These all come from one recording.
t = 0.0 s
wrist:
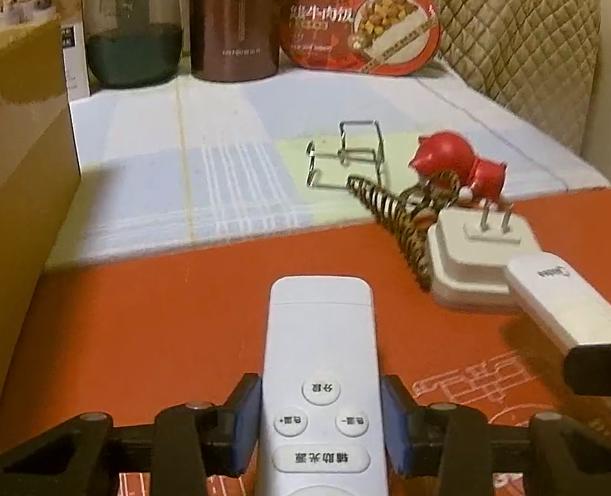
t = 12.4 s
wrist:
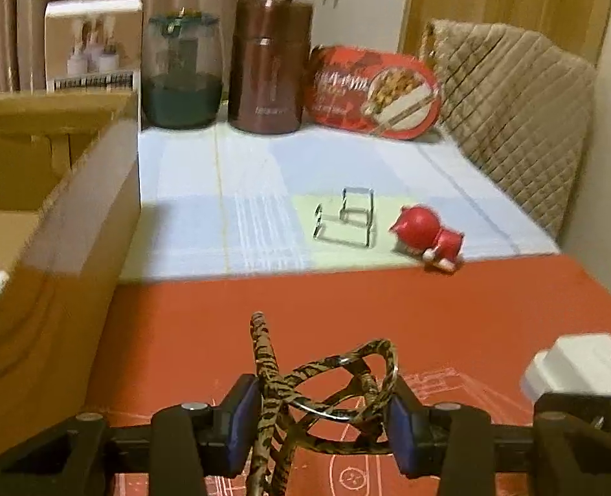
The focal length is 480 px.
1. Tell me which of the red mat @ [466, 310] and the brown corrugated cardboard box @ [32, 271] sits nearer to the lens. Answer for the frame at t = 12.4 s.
brown corrugated cardboard box
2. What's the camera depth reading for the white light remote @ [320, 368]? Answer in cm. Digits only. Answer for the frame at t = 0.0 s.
15.3
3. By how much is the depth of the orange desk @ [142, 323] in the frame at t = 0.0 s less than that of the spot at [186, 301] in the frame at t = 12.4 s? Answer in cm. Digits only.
14.2
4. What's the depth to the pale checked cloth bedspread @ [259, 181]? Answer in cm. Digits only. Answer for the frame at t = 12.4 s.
55.4
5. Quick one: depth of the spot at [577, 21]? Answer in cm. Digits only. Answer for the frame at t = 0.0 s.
71.3
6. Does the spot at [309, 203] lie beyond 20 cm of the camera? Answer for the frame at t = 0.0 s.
Yes
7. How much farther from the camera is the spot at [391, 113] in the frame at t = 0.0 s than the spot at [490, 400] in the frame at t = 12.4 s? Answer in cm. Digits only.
16.8
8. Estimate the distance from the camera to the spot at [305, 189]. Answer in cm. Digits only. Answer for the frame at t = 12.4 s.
55.0
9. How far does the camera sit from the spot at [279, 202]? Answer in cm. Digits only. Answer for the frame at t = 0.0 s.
32.6
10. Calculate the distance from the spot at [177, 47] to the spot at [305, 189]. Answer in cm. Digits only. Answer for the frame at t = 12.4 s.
27.5
